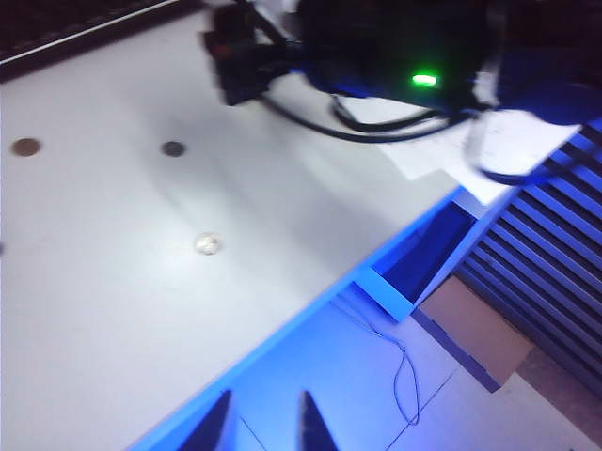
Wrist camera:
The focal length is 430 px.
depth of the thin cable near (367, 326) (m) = 1.138
